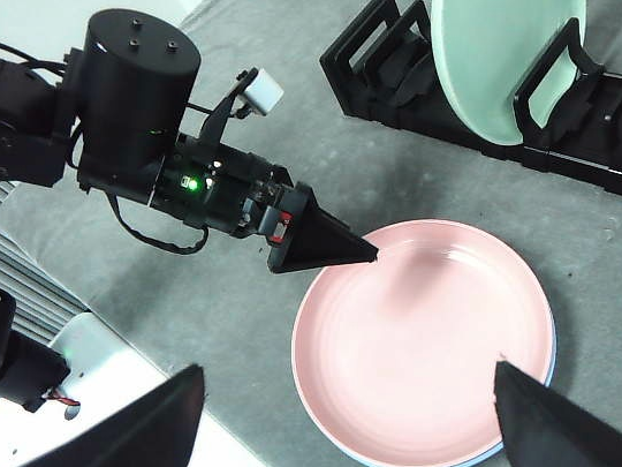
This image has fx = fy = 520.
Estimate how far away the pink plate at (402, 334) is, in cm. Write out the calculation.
True size: about 20.2 cm
Opposite edges: (341, 447), (500, 241)
Apparent size = sqrt((500 - 341)^2 + (447 - 241)^2) = 260 px
Distance = focal length * true size / apparent size = 520 * 20.2 / 260 = 40.4 cm
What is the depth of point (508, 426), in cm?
11.1
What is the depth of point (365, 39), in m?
0.57
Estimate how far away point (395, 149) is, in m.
0.56
